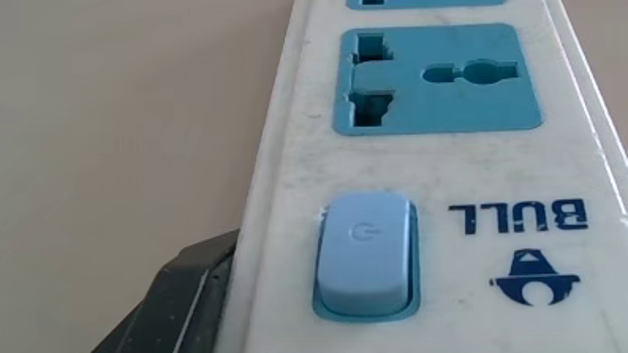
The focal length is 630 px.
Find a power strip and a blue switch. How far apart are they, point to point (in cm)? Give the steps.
Power strip: pixel (459, 322), depth ≈ 7.1 cm
Blue switch: pixel (367, 238), depth ≈ 7.6 cm
Difference in the image plane ≈ 1.4 cm
Depth difference = 7.6 - 7.1 = 0.5 cm
Total distance = sqrt(difference in the image plane^2 + depth difference^2) = sqrt(1.4^2 + 0.5^2) = 1.5 cm
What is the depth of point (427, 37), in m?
0.115
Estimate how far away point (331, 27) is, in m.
0.121
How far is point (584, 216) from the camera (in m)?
0.081
